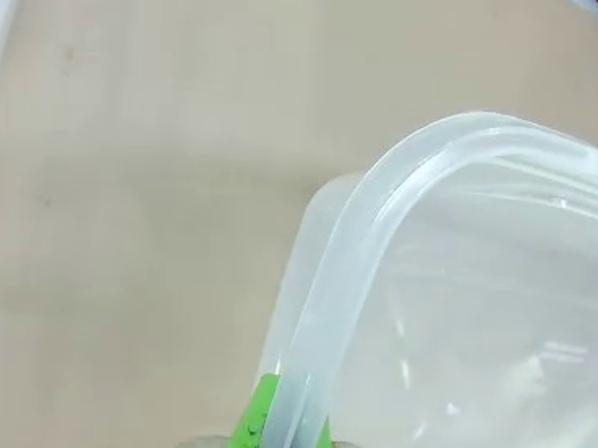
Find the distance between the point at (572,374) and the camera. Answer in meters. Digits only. 0.248
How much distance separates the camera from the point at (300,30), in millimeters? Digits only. 374
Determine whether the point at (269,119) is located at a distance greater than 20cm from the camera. yes
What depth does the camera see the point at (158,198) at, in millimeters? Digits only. 350
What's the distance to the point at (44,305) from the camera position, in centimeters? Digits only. 33.1
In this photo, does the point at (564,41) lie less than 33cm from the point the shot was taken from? no
